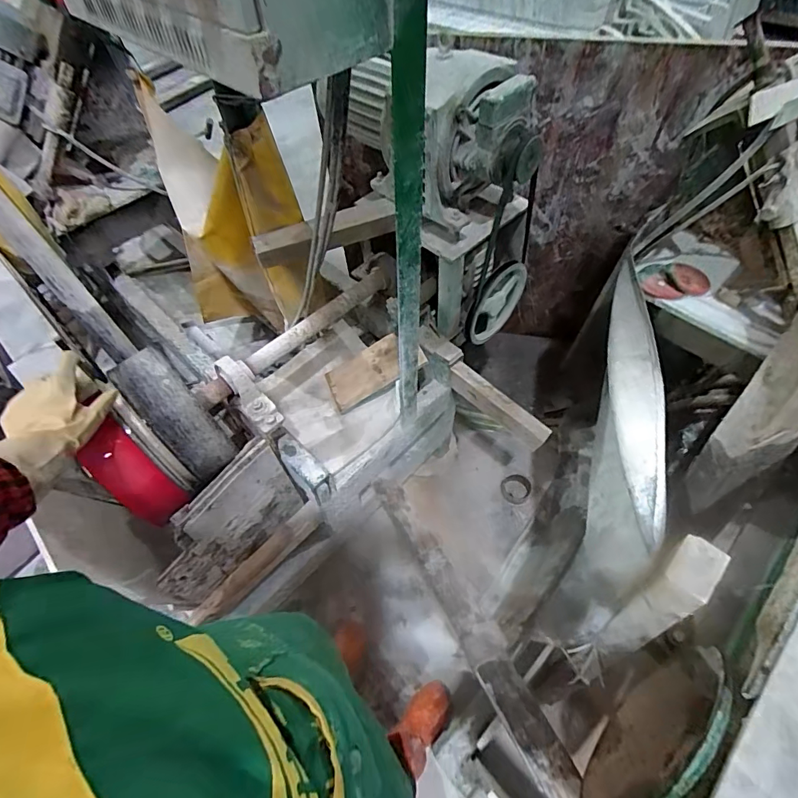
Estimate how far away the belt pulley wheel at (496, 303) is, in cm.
104.6
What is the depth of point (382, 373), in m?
1.069
